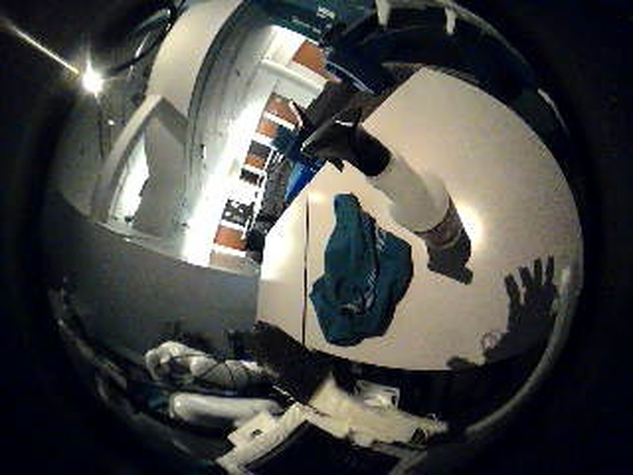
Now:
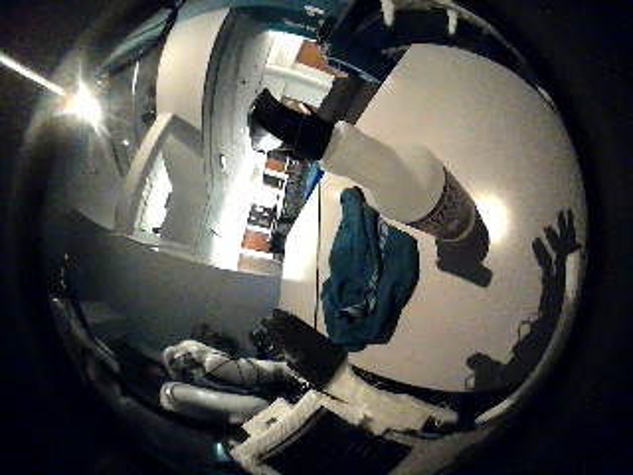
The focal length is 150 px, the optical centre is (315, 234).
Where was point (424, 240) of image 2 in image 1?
[417, 245]
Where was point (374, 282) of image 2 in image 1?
[372, 281]
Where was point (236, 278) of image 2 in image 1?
[211, 275]
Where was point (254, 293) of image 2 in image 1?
[228, 292]
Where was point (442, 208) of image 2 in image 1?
[444, 222]
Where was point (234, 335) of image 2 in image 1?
[209, 335]
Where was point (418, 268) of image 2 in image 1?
[412, 269]
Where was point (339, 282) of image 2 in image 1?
[336, 281]
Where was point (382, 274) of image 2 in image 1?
[380, 274]
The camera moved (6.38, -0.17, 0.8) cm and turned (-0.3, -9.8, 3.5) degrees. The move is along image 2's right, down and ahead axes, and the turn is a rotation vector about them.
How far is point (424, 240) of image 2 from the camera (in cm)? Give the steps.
Same point in image 1: (417, 245)
Lens distortion: too large to triangulate
Estimated depth ~ 21.6 cm
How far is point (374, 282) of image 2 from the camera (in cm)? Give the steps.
Same point in image 1: (372, 281)
Lens distortion: small
With the camera's turn undone = (372, 281) rotated by (0.3, 9.8, -3.5) degrees = (407, 280)
Shift in x = 407 - 374 = 33 px
Pixels from centre = 407 - 315 = 92 px
Depth = (focal length * move right - pixels from centre * move ahead) / shift = (150 * 6.38 - 92 * 0.8) / 33 = (957 - 73.6) / 33 = 883.4 / 33 = 26.8 cm
